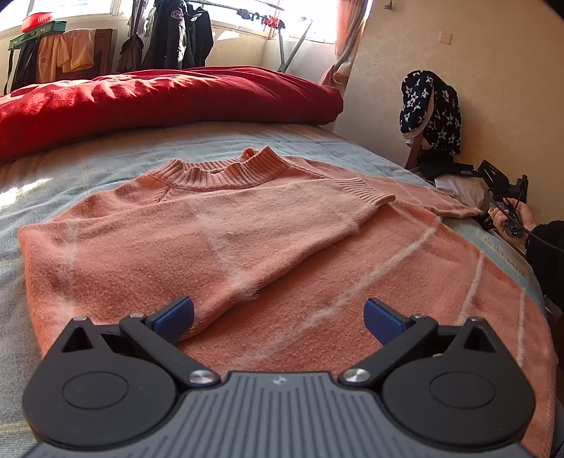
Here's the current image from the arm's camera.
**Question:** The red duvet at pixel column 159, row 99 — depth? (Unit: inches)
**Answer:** 16.7 in

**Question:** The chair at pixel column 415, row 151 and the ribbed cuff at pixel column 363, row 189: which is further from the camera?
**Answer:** the chair

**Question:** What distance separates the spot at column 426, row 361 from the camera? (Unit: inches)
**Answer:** 2.3 in

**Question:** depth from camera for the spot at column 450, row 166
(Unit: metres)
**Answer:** 1.020 m

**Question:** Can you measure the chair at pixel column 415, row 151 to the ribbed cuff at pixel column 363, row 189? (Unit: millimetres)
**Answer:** 1011 mm

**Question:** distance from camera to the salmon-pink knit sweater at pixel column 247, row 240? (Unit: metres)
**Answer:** 0.205 m

